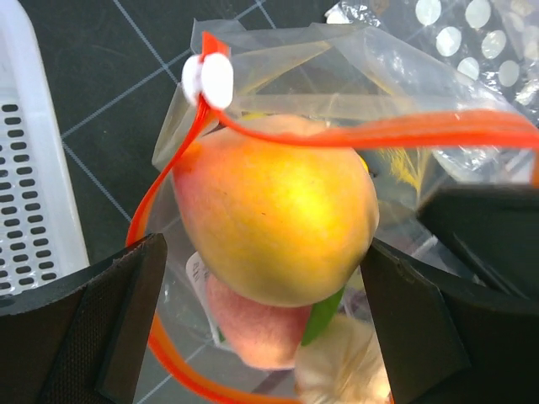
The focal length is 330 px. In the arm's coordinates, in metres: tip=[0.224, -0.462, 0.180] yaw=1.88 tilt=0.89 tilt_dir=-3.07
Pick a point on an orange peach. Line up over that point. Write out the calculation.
Orange peach: at (278, 218)
Where the gripper would land: (262, 244)
Gap right in the image ~ -0.005 m, ignoring height (the point only appears right of the landing spot because of the viewpoint)
Gap up in the image ~ 0.014 m
Image right, in the arm's axes = (cos(yaw), sin(yaw)) = (cos(1.88), sin(1.88)) = (-0.304, 0.953)
Image up, in the arm's axes = (-sin(yaw), cos(yaw)) = (-0.953, -0.304)
Move = gap right * image right + gap up * image up = -0.005 * (-0.304, 0.953) + 0.014 * (-0.953, -0.304) = (-0.012, -0.009) m
Target = tip + move = (0.224, -0.462) + (-0.012, -0.009) = (0.212, -0.471) m
Length of the move = sqrt((-0.012)**2 + (-0.009)**2) = 0.015 m
Lined up before moving (within 0.02 m)? 0.015 < 0.02, so yes
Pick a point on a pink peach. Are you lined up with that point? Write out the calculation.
Pink peach: at (253, 332)
Where the gripper would land: (262, 244)
Gap right in the image ~ -0.004 m
Gap up in the image ~ -0.040 m
Image right, in the arm's axes = (cos(yaw), sin(yaw)) = (cos(1.88), sin(1.88)) = (-0.304, 0.953)
Image up, in the arm's axes = (-sin(yaw), cos(yaw)) = (-0.953, -0.304)
Move = gap right * image right + gap up * image up = -0.004 * (-0.304, 0.953) + (-0.040) * (-0.953, -0.304) = (0.039, 0.008) m
Target = tip + move = (0.224, -0.462) + (0.039, 0.008) = (0.263, -0.454) m
Length of the move = sqrt(0.039**2 + 0.008**2) = 0.040 m
Lined up (within 0.02 m)? 0.040 >= 0.02, so no
